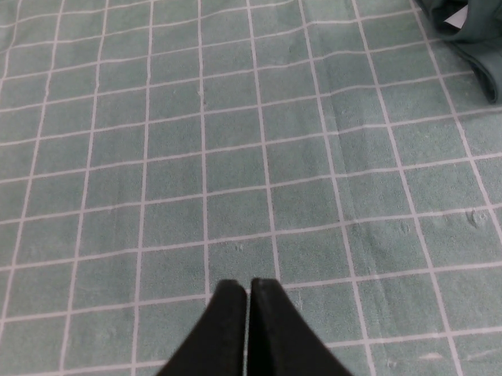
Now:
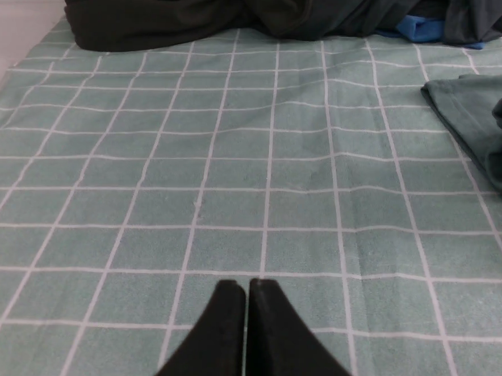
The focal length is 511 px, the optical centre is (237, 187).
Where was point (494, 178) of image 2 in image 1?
[437, 30]
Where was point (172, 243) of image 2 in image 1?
[189, 130]
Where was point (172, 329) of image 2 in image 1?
[206, 196]
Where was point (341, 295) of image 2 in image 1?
[324, 149]
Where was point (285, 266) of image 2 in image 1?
[280, 134]
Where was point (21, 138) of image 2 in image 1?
[32, 54]
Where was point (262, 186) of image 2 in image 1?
[250, 67]
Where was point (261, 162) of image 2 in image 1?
[245, 43]
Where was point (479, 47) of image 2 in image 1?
out of view
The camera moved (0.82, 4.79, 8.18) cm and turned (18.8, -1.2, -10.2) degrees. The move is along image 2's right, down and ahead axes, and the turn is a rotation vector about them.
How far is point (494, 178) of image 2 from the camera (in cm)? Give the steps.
Match in image 1: (437, 30)
Lens distortion: small
Without the rotation = (437, 30) rotated by (-18.8, 1.2, 10.2) degrees = (452, 238)
Disparity in y = 238 - 178 = 60 px
Pixels from centre = 238 - 187 = 51 px
Depth = (focal length × move down - pixels from centre × move ahead) / disparity = (511 × 4.79 - 51 × 8.18) / 60 = (2447.69 - 417.18) / 60 = 2030.51 / 60 = 33.8 cm
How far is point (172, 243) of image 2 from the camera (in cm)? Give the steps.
Match in image 1: (189, 130)
Lens distortion: small
Without the rotation = (189, 130) rotated by (-18.8, 1.2, 10.2) degrees = (195, 292)
Disparity in y = 292 - 243 = 49 px
Pixels from centre = 292 - 187 = 105 px
Depth = (focal length × move down - pixels from centre × move ahead) / disparity = (511 × 4.79 - 105 × 8.18) / 49 = (2447.69 - 858.9) / 49 = 1588.79 / 49 = 32.4 cm
